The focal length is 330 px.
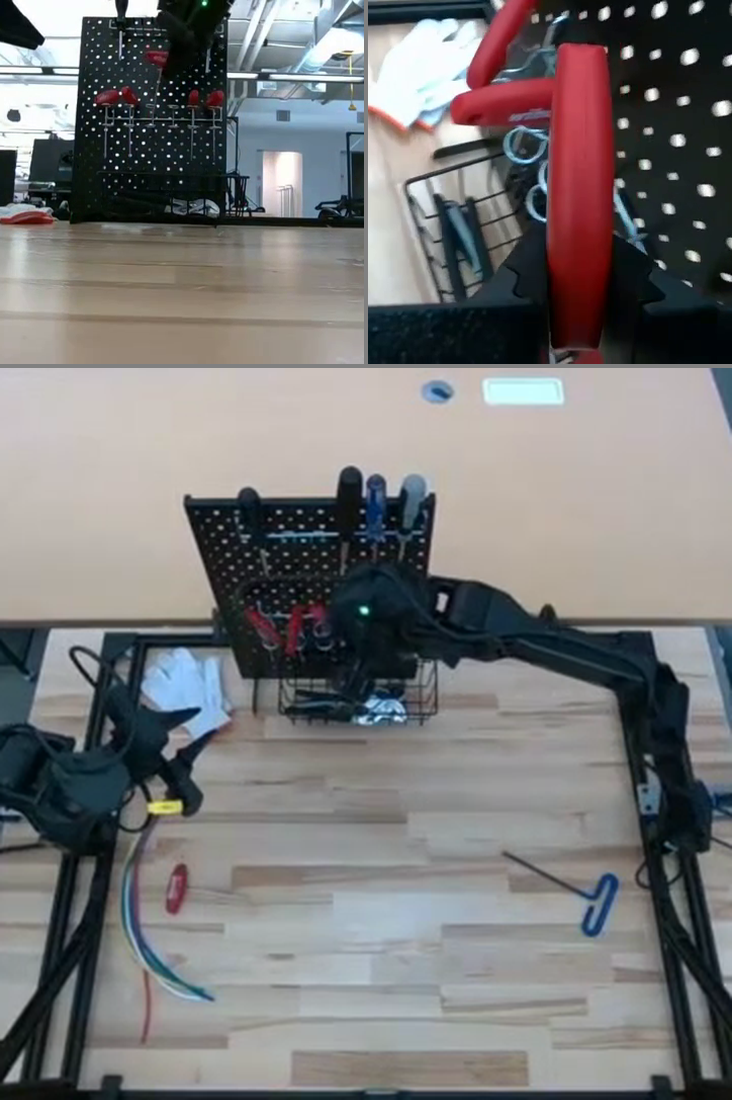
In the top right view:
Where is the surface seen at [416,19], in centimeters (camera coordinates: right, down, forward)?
(-18.0, -21.9, 43.8)

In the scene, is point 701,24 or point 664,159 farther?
point 664,159

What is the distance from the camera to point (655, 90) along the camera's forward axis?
155 mm

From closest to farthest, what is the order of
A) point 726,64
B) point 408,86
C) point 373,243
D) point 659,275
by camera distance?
point 659,275 < point 726,64 < point 373,243 < point 408,86

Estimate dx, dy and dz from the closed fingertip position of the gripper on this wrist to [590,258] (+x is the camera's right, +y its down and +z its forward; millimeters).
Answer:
(2, -2, -33)

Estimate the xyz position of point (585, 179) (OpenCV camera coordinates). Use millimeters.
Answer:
(8, -1, 77)

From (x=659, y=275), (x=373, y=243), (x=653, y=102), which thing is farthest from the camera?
(x=373, y=243)

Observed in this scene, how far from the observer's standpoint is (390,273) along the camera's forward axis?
1.049 feet

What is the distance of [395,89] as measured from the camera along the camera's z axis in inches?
14.83

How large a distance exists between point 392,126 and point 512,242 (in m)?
0.195

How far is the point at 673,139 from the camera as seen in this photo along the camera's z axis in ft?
0.500

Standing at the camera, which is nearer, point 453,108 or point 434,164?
point 453,108

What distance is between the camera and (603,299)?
78mm

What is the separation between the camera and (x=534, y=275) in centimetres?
6.9

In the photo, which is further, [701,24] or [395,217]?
[395,217]

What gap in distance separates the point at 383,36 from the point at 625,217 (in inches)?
15.80

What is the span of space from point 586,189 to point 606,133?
0.015 m

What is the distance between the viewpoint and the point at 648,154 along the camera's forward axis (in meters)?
0.168

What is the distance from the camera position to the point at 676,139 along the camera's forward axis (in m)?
0.151

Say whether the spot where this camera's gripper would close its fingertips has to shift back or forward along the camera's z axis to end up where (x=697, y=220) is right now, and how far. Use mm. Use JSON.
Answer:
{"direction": "forward", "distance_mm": 43}

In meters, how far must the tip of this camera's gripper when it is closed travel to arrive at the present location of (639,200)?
0.085

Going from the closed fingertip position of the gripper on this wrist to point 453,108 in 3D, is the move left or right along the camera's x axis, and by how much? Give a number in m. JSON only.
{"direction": "left", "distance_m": 0.050}

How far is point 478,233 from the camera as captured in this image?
0.316 meters

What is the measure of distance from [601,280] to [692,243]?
9.9cm

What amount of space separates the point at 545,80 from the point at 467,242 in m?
0.213

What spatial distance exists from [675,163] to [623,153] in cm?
3.6

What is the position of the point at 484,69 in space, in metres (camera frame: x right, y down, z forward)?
(-0.030, -0.051, 0.149)
